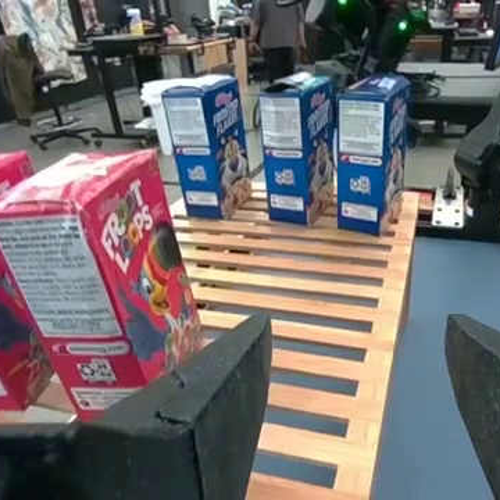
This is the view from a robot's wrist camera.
**In the picture, does the path from the red box @ (82,224) to the blue cereal box @ (202,102) go down or up? Return JSON.**
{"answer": "up"}

**Is moving the gripper left a move toward the red box @ (82,224)? Return JSON.**
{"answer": true}

**Against the blue cereal box @ (202,102), is the red box @ (82,224) nearer to or farther from the camera? Reply closer or farther. Return JSON.**
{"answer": "closer"}

**Which way along the left-right axis of the frame is the blue cereal box @ (202,102) from the hand? Return JSON.**
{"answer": "left"}

